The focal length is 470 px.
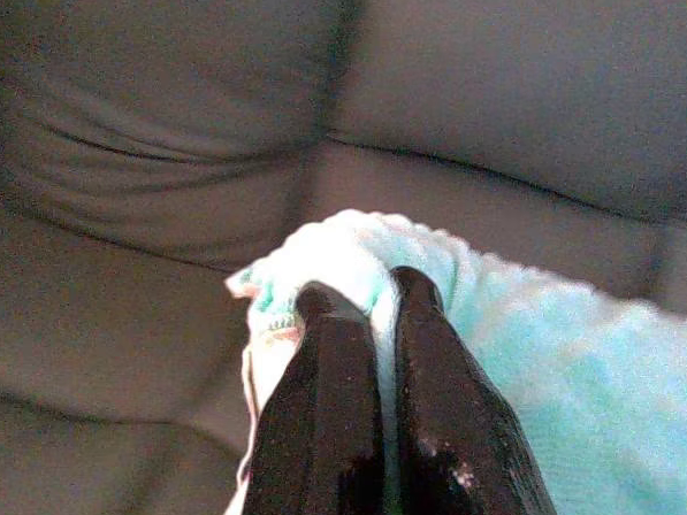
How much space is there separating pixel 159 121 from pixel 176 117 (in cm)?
2.5

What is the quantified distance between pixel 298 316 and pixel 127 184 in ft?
2.16

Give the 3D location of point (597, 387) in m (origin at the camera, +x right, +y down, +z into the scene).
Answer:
(0.053, 0.027, 0.097)

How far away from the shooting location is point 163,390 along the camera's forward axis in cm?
52.4

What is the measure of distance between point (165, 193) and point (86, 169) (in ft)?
0.38

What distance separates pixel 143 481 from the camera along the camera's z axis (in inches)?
17.41

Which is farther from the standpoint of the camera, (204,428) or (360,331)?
(204,428)

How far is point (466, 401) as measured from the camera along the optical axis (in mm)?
63

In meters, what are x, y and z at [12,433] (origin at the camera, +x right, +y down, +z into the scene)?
(-0.332, 0.177, 0.459)

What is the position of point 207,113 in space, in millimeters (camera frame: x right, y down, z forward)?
(-187, -199, 642)

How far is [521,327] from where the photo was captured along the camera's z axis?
11.3 centimetres

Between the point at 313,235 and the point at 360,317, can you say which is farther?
the point at 313,235

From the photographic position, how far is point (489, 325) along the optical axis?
0.12m

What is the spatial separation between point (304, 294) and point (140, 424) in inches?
18.75

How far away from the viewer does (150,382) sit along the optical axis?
52.7 cm

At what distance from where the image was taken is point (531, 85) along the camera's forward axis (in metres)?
0.59

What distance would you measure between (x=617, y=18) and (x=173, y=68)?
55.3cm

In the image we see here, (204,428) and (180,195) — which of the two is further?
(180,195)

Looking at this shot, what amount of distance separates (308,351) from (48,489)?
483 mm

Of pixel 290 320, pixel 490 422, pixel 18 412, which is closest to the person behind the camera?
pixel 490 422

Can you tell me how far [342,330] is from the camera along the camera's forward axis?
0.07 m

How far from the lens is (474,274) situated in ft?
0.42

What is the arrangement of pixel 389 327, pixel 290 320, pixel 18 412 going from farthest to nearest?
pixel 18 412 → pixel 290 320 → pixel 389 327
